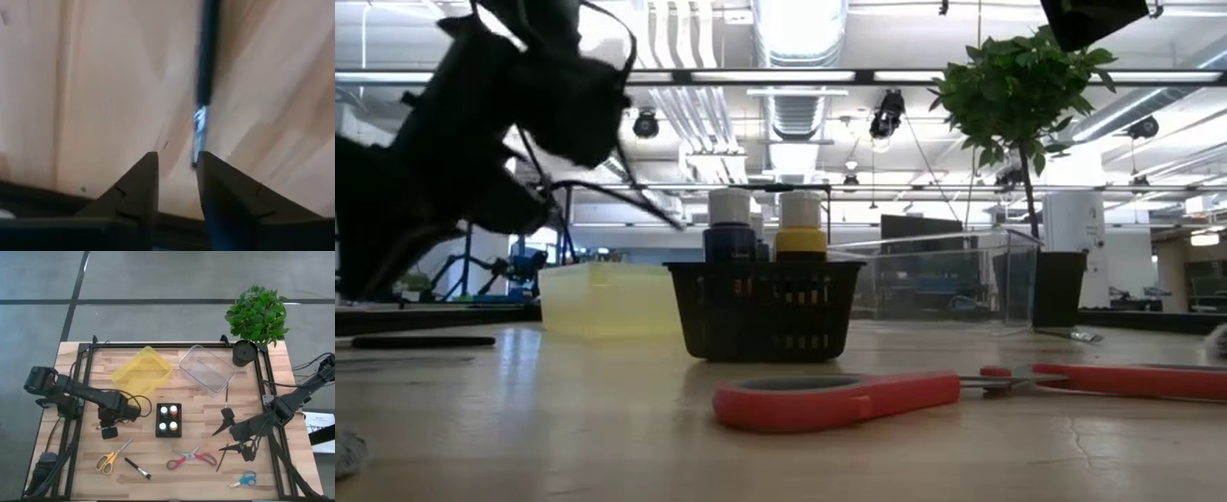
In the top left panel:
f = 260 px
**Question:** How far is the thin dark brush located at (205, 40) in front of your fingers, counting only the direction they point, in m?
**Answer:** 0.014

